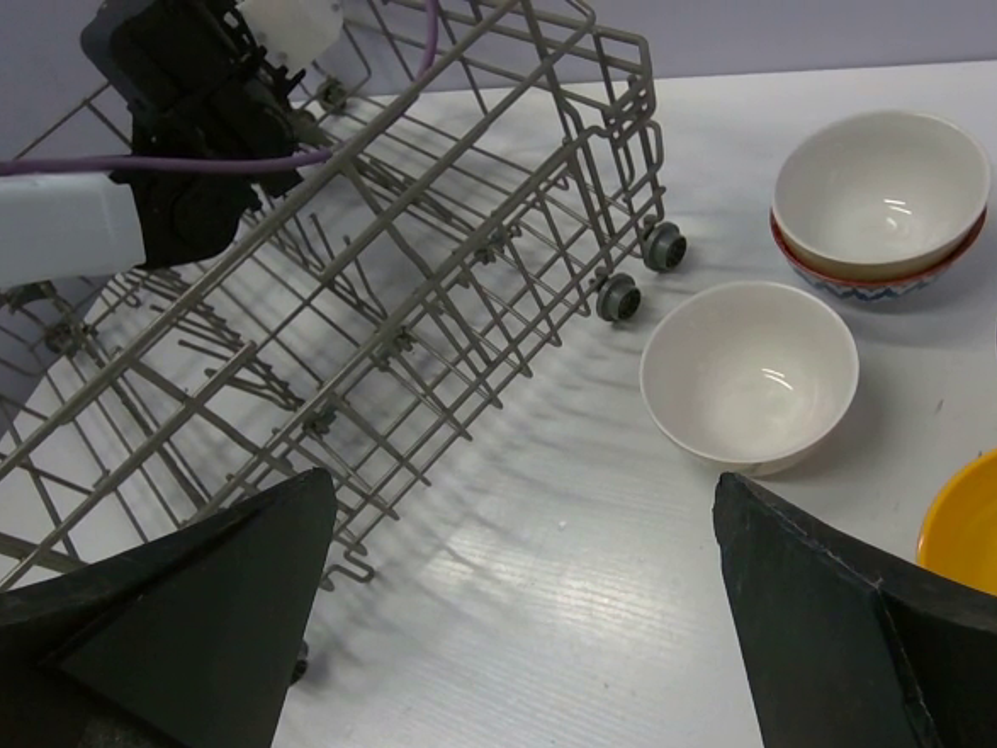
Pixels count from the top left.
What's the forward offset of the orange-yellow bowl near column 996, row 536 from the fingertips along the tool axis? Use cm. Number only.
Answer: 6.3
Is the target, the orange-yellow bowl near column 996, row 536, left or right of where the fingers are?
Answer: right
